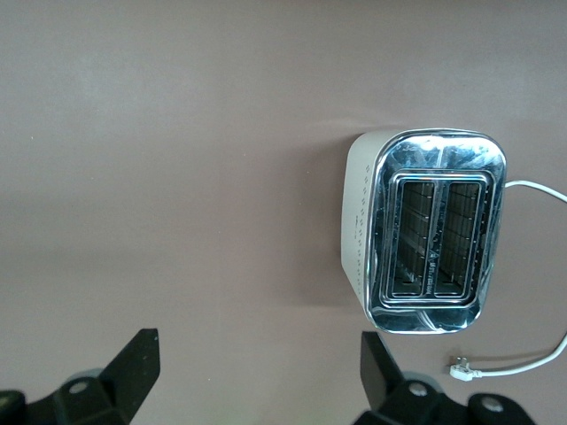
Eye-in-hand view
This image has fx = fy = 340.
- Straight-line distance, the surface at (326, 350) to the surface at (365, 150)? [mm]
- Estimated: 383 millimetres.
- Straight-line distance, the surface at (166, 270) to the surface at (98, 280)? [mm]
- Estimated: 118 millimetres.
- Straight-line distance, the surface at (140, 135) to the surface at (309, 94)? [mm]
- Estimated: 268 millimetres.
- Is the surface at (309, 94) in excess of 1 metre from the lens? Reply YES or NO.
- NO.
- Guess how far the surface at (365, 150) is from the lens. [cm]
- 44.0 centimetres or so.
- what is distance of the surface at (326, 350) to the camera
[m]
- It's 0.628 metres away.
